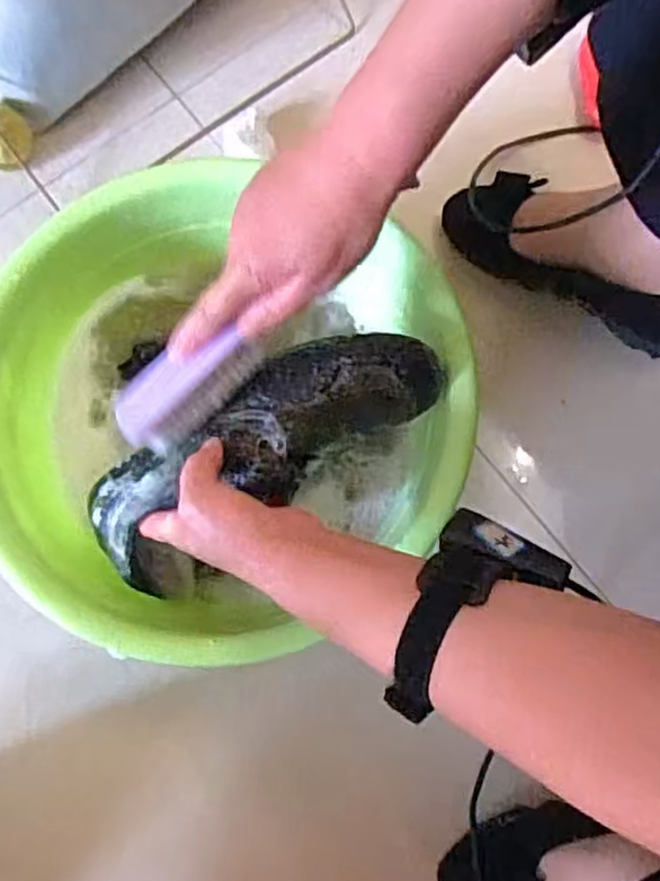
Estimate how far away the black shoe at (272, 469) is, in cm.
49.6
